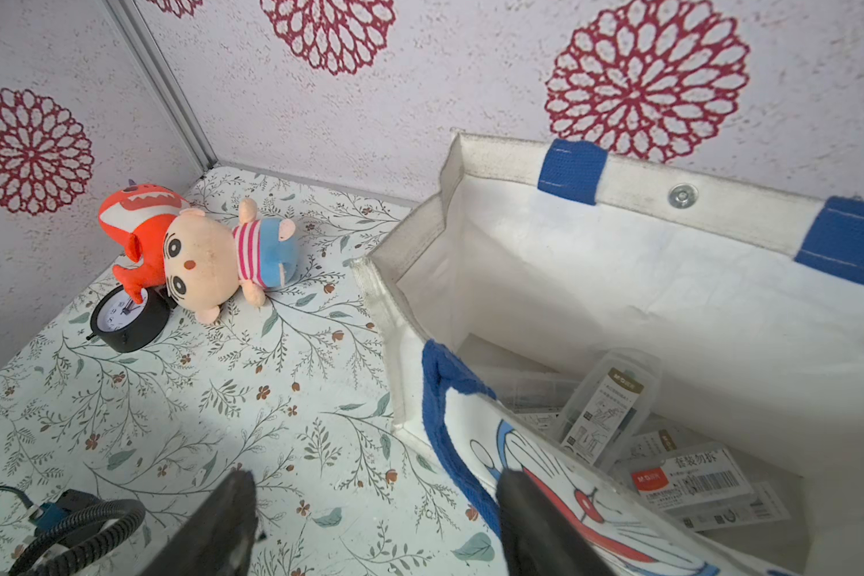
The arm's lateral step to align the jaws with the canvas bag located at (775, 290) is 8.9 inches to the right.
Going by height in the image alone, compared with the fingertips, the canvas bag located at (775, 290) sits higher.
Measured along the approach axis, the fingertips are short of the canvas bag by 5.2 inches.
